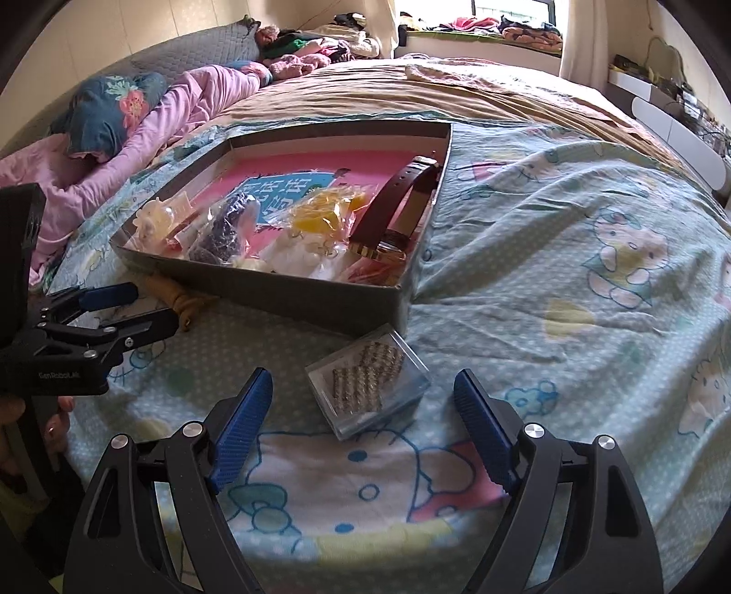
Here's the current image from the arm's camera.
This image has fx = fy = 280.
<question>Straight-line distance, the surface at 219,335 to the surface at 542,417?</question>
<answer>176 mm</answer>
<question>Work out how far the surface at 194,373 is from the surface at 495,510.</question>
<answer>164 mm</answer>
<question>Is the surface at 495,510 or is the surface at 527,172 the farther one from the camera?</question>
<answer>the surface at 527,172</answer>
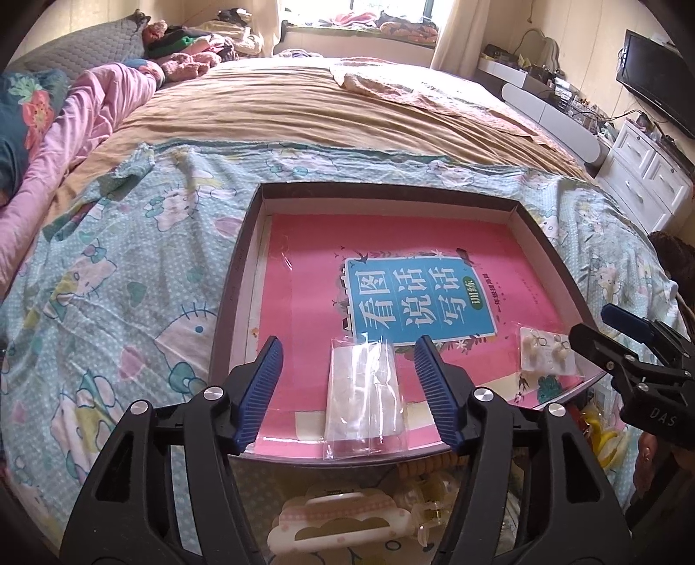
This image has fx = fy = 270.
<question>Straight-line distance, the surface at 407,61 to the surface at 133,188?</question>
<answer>2722 mm</answer>
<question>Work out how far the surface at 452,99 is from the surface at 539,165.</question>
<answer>424 mm</answer>
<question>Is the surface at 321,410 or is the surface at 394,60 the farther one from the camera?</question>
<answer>the surface at 394,60</answer>
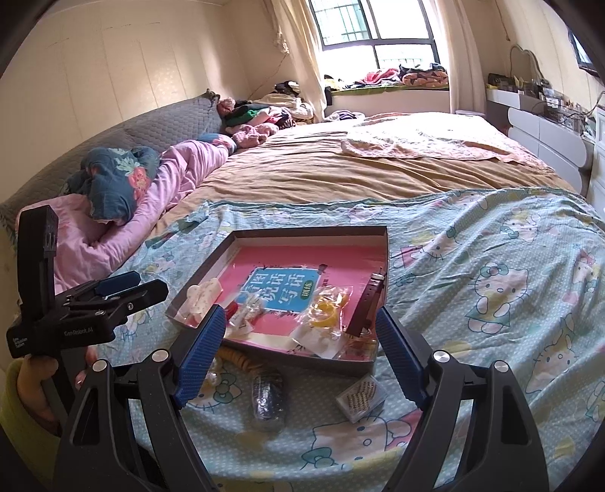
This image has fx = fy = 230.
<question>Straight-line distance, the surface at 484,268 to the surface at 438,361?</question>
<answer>276 mm</answer>
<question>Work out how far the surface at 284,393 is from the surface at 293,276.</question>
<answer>180 mm</answer>
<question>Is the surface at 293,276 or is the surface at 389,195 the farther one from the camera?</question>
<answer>the surface at 389,195</answer>
